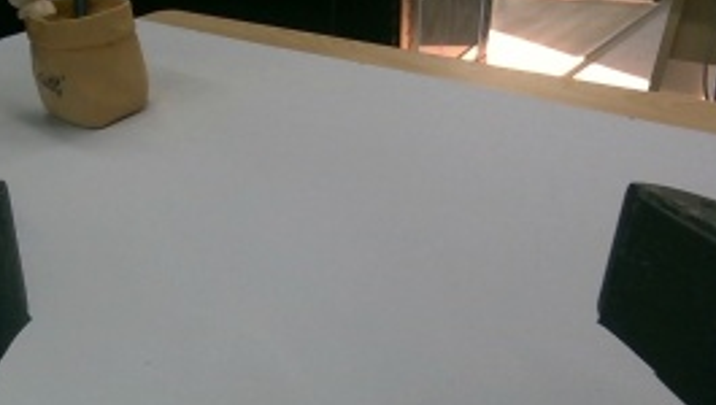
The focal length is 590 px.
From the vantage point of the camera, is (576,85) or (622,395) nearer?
(622,395)

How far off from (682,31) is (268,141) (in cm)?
130.5

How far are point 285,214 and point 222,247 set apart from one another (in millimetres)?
38

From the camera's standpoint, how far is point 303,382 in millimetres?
203

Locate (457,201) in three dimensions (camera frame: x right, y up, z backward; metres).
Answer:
(0.048, 0.000, -0.301)

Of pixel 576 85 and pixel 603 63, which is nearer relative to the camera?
pixel 576 85

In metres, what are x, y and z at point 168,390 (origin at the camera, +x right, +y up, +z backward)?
(-0.067, -0.067, -0.200)

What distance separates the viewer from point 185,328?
8.89 inches

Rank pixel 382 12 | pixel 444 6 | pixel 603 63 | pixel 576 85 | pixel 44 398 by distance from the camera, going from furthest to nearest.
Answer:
pixel 603 63
pixel 444 6
pixel 382 12
pixel 576 85
pixel 44 398

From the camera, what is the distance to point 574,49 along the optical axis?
2513 mm

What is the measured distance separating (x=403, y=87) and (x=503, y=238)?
0.192 metres

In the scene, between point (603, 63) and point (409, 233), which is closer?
point (409, 233)

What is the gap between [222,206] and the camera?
0.302m

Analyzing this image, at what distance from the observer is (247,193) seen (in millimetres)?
314

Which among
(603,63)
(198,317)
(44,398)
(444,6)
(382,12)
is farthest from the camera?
(603,63)

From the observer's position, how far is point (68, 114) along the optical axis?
0.389 m

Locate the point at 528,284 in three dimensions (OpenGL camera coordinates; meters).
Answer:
(0.067, -0.033, -0.245)

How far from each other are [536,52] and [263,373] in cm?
251.9

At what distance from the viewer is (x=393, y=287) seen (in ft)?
0.805

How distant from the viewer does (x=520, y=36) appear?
2.715 m

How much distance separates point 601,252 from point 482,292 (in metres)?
0.058

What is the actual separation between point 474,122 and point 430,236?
12.7 cm

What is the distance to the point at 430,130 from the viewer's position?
37.1 centimetres
